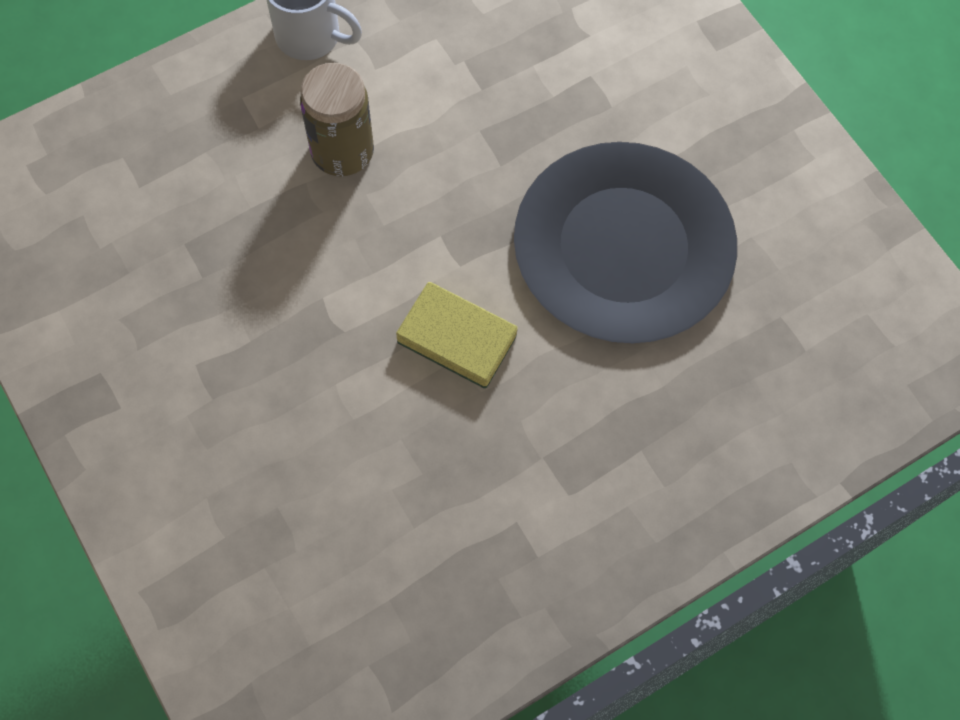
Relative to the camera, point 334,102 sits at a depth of 1.2 m.
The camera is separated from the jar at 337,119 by 1.2 m.
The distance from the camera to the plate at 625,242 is 1.3 m.
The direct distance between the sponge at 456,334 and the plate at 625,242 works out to 0.2 m.
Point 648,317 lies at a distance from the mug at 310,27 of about 0.5 m.
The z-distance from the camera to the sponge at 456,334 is 1.2 m.
